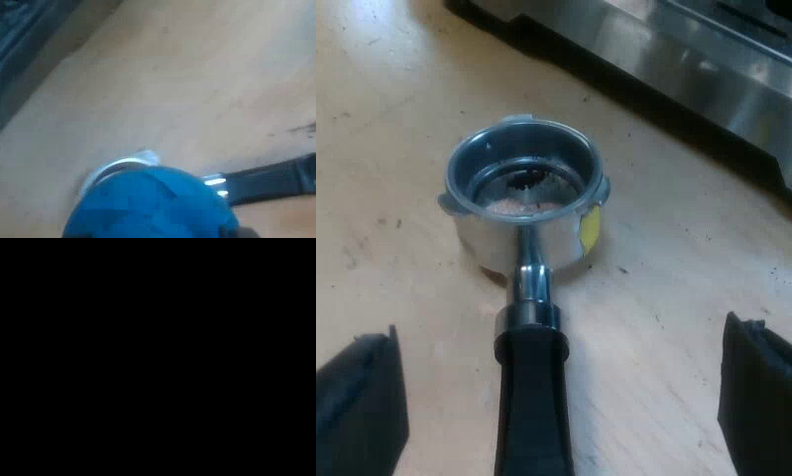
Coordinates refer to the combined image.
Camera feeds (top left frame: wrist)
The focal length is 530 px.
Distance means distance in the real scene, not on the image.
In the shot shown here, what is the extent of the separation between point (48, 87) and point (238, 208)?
0.144 metres

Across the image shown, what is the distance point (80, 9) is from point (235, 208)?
156mm

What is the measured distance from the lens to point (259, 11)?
391 mm

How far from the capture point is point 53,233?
0.316 m

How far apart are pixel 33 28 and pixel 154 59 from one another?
96mm

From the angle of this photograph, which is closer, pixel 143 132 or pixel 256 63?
pixel 143 132

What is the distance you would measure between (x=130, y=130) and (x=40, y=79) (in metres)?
0.067

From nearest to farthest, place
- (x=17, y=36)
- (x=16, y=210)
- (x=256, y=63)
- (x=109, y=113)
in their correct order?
(x=17, y=36) → (x=16, y=210) → (x=109, y=113) → (x=256, y=63)

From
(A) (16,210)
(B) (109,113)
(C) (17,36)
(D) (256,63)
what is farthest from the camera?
(D) (256,63)

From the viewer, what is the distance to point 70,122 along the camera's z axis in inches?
13.31

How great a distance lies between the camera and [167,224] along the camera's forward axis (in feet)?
0.401

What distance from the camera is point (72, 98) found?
34.3cm

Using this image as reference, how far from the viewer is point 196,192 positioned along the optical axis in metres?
0.135

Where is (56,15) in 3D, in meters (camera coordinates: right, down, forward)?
(-0.057, -0.057, 0.301)

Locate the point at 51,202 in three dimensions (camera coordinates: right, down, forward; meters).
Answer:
(-0.065, 0.050, 0.321)

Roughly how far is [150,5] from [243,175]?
134mm

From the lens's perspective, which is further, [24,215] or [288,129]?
[288,129]

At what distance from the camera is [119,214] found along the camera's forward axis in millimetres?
129

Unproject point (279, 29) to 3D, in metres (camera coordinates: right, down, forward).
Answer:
(0.086, -0.063, 0.389)

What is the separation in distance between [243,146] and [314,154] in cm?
4.4

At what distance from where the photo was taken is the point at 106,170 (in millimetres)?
333

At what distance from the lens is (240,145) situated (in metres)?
0.357

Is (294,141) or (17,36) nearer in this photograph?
(17,36)
